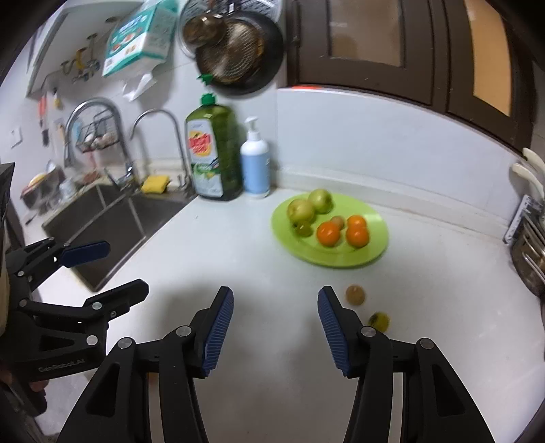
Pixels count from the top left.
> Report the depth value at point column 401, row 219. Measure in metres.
Roughly 0.417 metres from the viewpoint.
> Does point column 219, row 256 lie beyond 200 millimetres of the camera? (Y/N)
Y.
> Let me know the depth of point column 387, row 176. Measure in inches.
I'd say 16.9 inches.
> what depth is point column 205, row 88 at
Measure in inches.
Approximately 16.8 inches.
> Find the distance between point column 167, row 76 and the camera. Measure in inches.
Close to 16.6 inches.
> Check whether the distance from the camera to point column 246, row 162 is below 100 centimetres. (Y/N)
Y.
